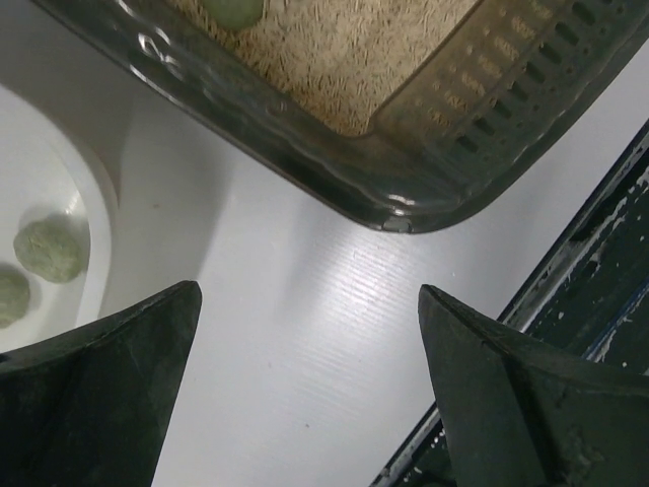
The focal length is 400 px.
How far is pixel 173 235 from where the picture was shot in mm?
243

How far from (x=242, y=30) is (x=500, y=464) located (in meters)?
0.211

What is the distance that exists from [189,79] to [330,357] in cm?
20.3

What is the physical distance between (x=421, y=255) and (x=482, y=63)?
129mm

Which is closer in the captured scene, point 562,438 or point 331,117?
point 562,438

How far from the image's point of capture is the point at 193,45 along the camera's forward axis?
14.0 centimetres

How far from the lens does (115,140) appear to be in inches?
8.77

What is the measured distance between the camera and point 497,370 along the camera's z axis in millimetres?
86

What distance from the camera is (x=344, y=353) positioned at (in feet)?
0.923

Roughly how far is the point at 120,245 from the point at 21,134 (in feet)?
0.255

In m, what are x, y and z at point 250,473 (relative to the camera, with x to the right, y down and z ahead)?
(-0.055, 0.174, 0.301)

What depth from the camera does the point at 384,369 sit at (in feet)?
0.950

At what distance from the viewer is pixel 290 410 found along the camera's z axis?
0.289 metres

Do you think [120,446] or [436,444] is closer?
[120,446]

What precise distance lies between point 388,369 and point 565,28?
0.745ft

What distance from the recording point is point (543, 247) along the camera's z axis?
0.911 feet

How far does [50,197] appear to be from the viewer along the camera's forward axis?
22.6 cm

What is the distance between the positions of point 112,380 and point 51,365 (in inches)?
0.87

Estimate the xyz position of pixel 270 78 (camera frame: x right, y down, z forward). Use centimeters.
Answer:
(-2.8, -8.9, 21.1)

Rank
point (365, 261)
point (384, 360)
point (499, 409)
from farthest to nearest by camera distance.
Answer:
1. point (384, 360)
2. point (365, 261)
3. point (499, 409)

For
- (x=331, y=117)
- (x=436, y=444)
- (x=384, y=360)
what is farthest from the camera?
(x=436, y=444)

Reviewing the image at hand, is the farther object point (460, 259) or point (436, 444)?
point (436, 444)

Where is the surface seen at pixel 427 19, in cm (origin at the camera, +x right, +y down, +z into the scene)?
(5.6, -12.3, 21.3)
